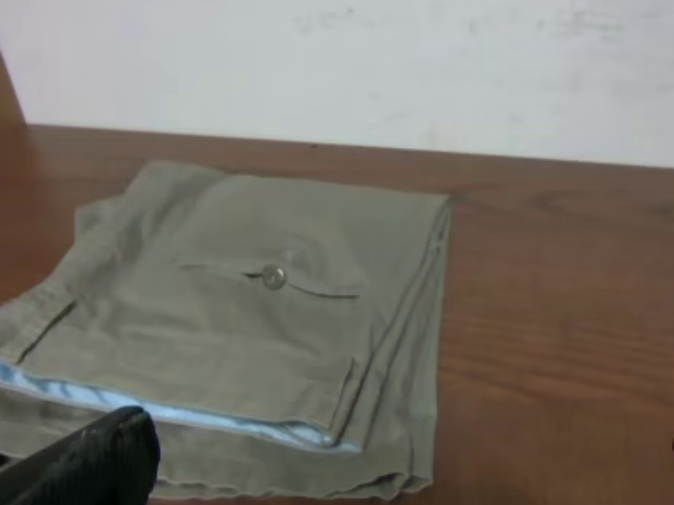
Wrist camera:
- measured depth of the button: 37.1 cm
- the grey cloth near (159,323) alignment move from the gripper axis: left: 15.4 cm and down: 11.6 cm
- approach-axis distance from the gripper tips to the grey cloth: 19.9 cm
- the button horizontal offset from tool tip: left: 9.9 cm
